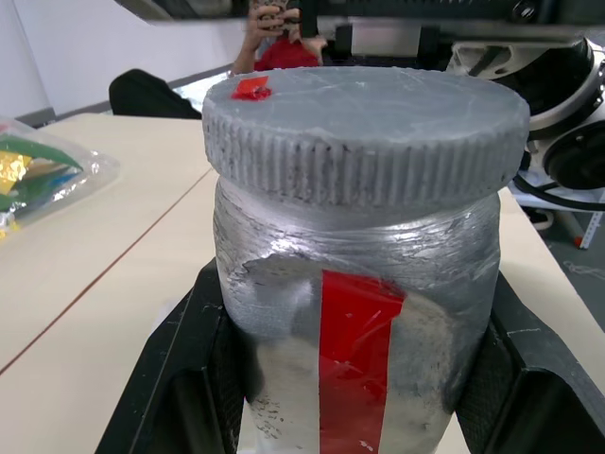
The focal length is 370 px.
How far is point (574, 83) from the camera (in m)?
0.21
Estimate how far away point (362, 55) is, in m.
0.09
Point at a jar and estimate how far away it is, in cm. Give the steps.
Location: (360, 321)
Opposite edges: (217, 260), (498, 260)
Size in the image = 498 - 217 = 281 px
Physical size ≈ 4.7 cm
Depth = focal length × physical size / size in the image = 370 × 4.7 / 281 = 6.2 cm
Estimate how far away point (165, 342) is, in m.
0.06
